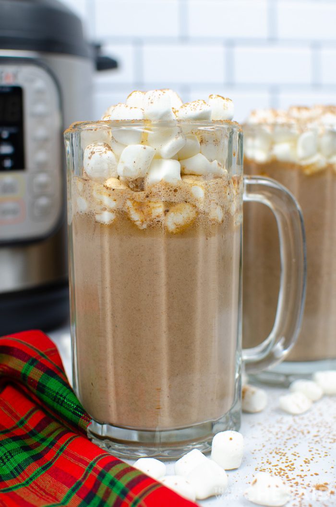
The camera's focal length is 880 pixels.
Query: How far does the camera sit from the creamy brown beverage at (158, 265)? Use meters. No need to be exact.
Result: 0.37 meters
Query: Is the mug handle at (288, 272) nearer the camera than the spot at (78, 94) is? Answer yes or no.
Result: yes
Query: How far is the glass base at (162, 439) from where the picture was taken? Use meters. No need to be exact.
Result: 0.38 meters
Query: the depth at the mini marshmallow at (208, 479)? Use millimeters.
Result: 354 millimeters
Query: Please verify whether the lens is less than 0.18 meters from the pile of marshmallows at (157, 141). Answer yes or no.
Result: no
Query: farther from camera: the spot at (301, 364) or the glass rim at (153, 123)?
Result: the spot at (301, 364)
